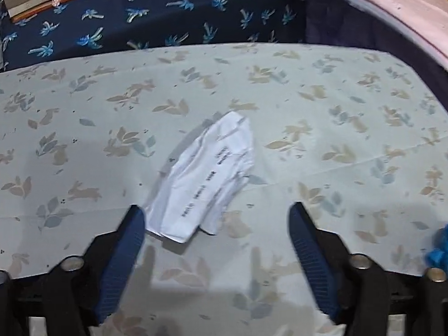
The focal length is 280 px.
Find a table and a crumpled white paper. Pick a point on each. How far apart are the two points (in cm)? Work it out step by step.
Table: pixel (33, 157), depth ~ 21.8 cm
Crumpled white paper: pixel (208, 178), depth ~ 19.4 cm
Offset across the image ~ 16.3 cm
Depth offset = 21.8 - 19.4 = 2.4 cm
Total distance = sqrt(offset across the image**2 + depth offset**2) = sqrt(16.3**2 + 2.4**2) = 16.5 cm
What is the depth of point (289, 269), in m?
0.170
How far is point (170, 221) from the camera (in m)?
0.157
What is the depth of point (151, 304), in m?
0.150
